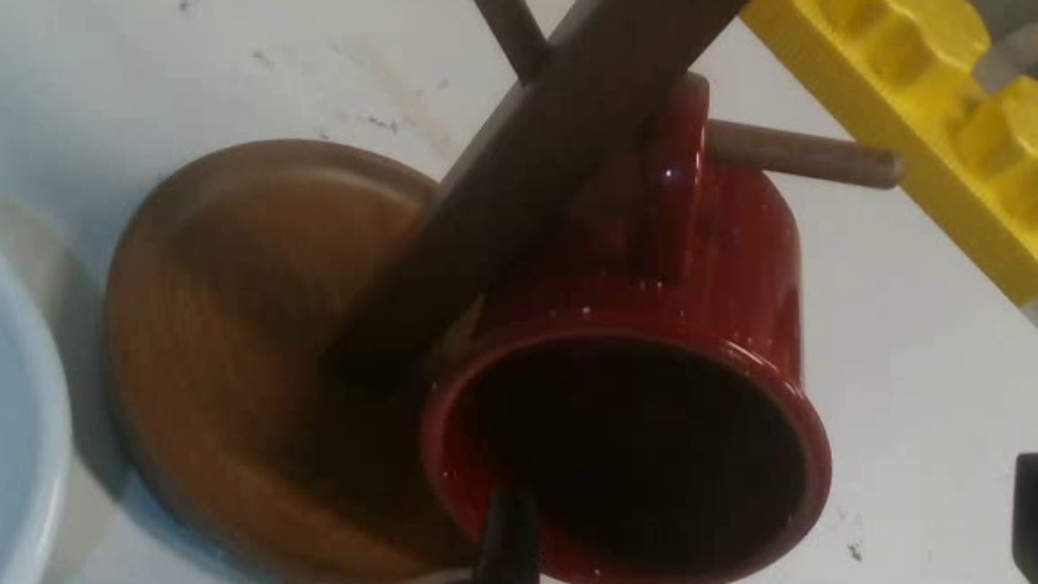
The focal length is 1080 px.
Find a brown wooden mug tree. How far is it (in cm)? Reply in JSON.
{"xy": [593, 88], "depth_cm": 22.2}
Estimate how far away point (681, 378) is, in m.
0.311
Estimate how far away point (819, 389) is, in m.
0.456
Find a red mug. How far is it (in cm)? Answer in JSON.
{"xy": [665, 392], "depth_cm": 31.3}
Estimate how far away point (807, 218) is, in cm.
51.6
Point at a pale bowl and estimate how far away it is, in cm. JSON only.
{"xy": [17, 444], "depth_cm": 22.1}
